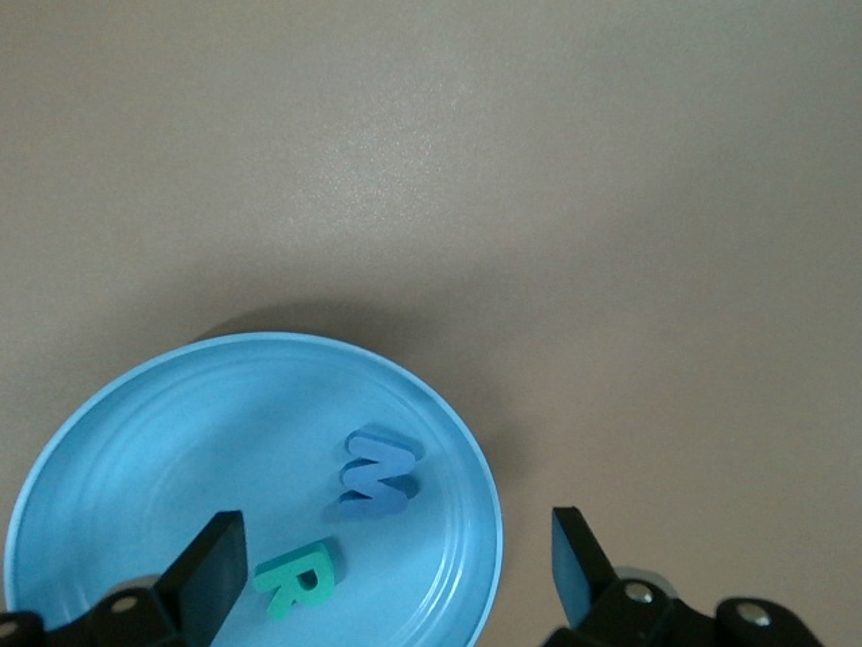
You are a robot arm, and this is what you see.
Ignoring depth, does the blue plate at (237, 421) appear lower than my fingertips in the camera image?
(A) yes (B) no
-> B
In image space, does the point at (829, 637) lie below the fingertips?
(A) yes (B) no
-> A
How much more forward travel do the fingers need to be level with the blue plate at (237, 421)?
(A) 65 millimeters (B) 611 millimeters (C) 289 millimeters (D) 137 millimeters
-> A
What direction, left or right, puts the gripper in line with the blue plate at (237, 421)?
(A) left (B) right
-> A
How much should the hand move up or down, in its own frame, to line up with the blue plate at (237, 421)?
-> Up 11 millimeters.
